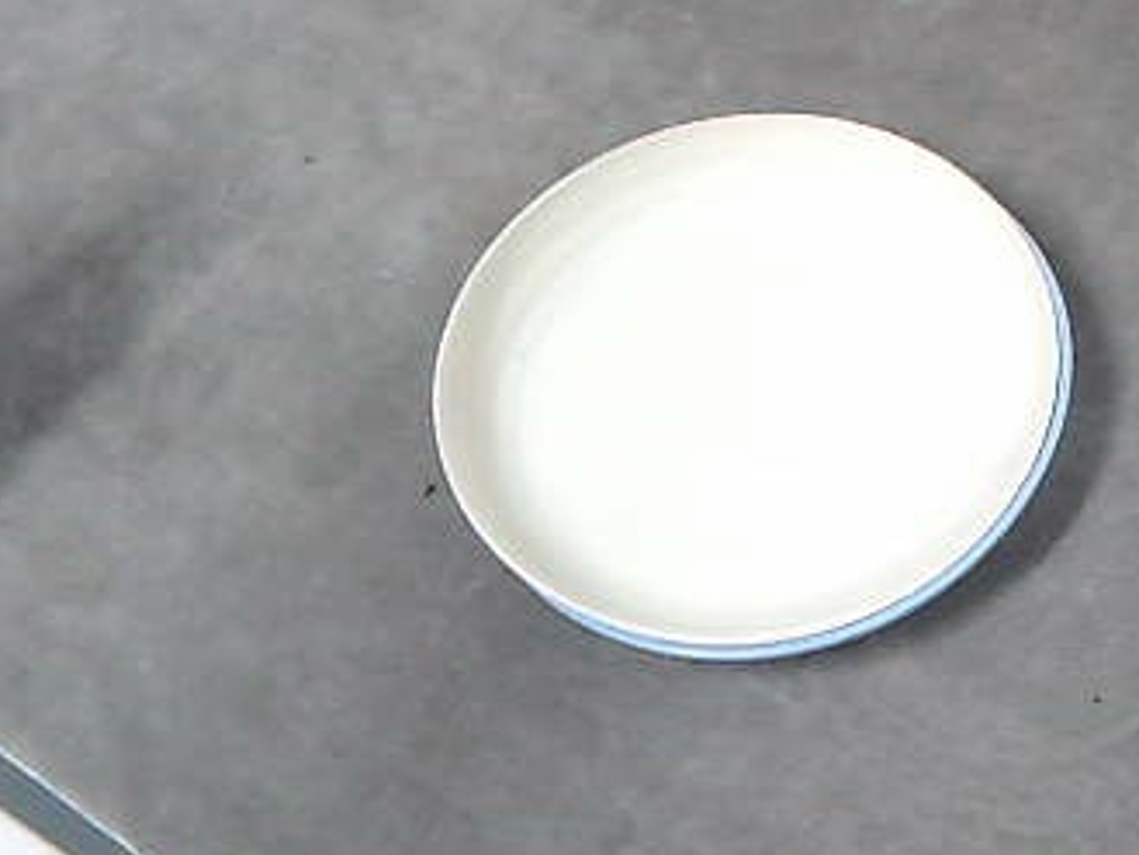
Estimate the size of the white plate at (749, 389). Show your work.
Physical size ≈ 19.6 cm
Opposite edges: (541, 592), (960, 173)
Apparent size = √((960 - 541)² + (592 - 173)²) = 593 px
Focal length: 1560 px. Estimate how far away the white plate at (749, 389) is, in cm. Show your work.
Distance = focal length × physical size / apparent size = 1560 × 19.6 / 593 = 51.6 cm
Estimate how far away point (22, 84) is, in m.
0.685
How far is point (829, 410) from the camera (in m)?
0.506
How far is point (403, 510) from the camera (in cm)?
53.7
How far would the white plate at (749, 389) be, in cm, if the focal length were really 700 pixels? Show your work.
Distance = focal length × physical size / apparent size = 700 × 19.6 / 593 = 23.1 cm
